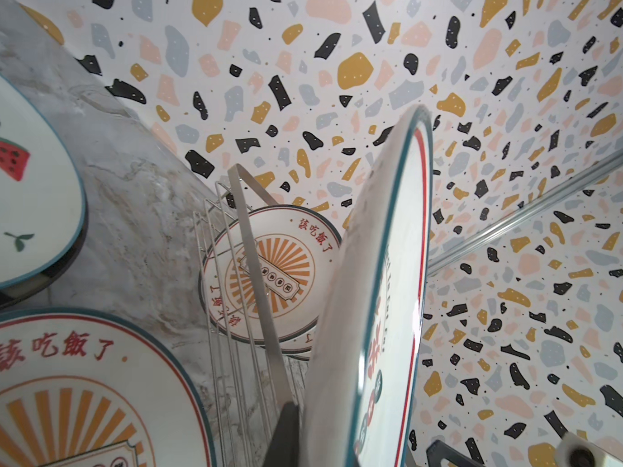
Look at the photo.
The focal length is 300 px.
The spot at (189, 314) lies at roughly 346 millimeters from the camera.
Taking depth into account, the spot at (129, 351) and the spot at (88, 386) are 33 millimeters apart.
The depth of the spot at (277, 17) is 478 millimeters.
The distance from the camera to the spot at (386, 434) is 185 millimeters.
When the spot at (45, 318) and the spot at (129, 351) are compared by camera distance, the farther is the spot at (129, 351).
Looking through the camera, the spot at (192, 153) is about 570 millimeters away.
A straight line from the spot at (192, 153) to the spot at (277, 17) would be 256 millimeters long.
As far as I can tell, the spot at (88, 386) is 196 millimeters from the camera.
